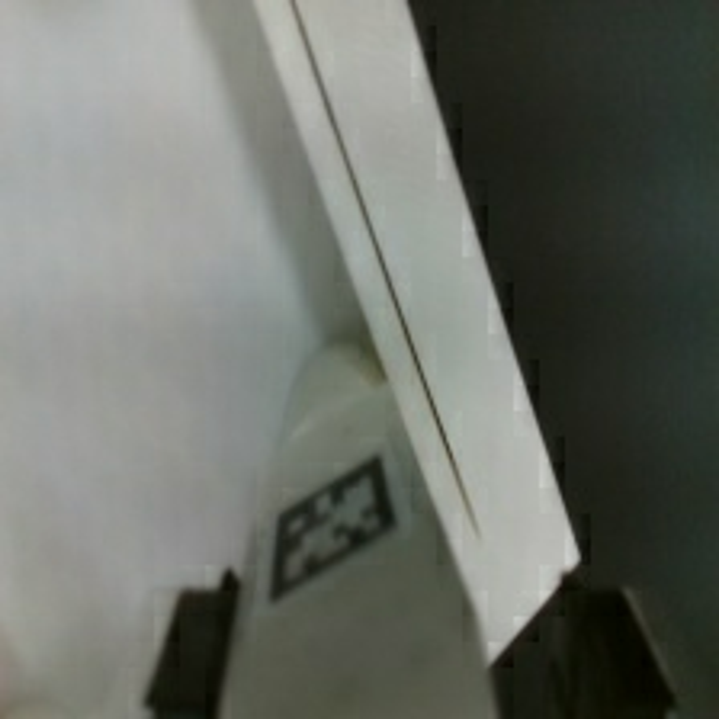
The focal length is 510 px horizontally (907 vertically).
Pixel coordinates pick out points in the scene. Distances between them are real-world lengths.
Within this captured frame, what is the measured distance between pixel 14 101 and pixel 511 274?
0.138 metres

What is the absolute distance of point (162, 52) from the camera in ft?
0.434

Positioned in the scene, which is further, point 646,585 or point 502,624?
point 646,585

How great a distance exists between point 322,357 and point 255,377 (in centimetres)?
2.1

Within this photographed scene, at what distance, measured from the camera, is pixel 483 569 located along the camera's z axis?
135mm

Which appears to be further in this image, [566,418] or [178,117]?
[566,418]

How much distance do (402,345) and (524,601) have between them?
54mm

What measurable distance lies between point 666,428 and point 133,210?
6.53 inches

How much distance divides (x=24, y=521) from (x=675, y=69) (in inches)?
7.99

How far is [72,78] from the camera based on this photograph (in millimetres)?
131

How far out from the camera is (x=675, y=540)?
6.74 inches

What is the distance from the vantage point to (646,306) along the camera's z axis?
0.515 ft

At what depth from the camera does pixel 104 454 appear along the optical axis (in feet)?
0.484

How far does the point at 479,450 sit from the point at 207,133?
0.283ft

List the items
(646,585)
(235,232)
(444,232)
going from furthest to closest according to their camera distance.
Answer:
(646,585), (235,232), (444,232)

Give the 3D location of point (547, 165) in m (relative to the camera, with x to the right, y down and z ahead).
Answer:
(0.053, -0.031, 0.147)

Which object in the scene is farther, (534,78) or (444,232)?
(534,78)

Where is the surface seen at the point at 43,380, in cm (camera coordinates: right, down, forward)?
(-9.0, 0.4, 14.3)

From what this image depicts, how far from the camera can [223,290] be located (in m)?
0.143

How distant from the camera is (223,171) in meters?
0.138

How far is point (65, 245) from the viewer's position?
13.8cm

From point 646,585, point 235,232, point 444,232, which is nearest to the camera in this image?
point 444,232

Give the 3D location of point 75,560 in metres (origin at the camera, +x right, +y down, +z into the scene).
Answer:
(-0.086, 0.035, 0.152)
